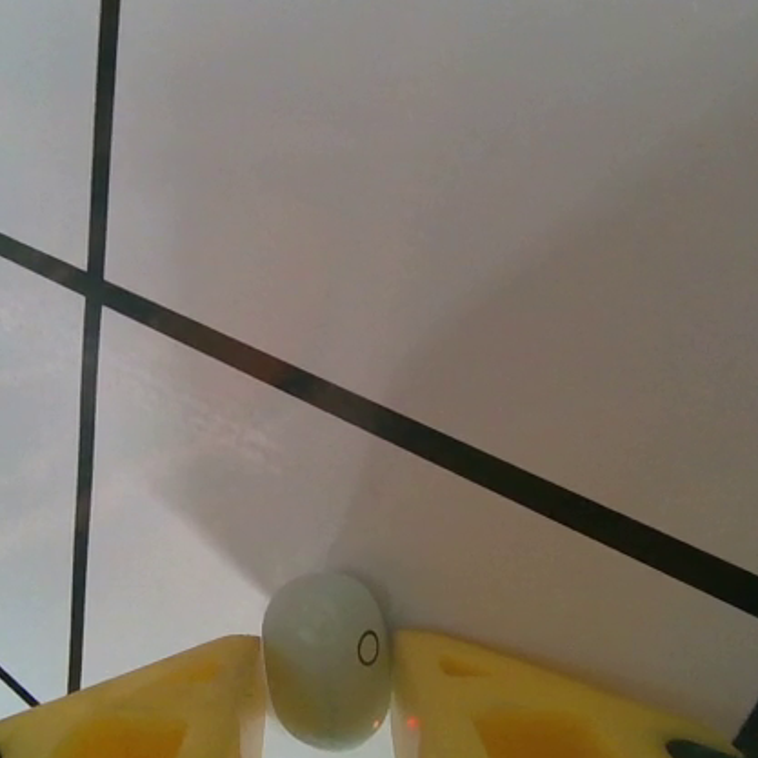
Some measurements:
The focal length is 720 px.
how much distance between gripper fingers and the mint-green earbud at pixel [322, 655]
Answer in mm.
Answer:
6 millimetres
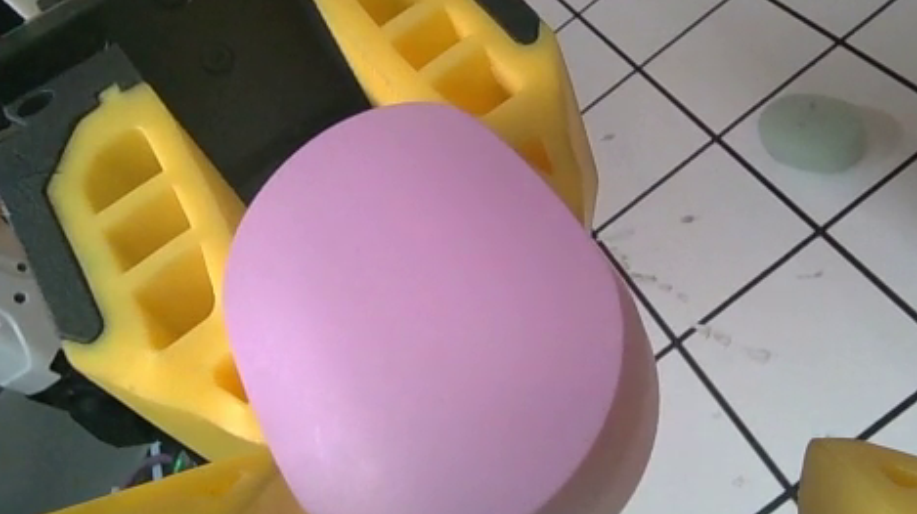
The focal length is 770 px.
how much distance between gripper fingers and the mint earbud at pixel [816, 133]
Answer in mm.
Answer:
376 millimetres
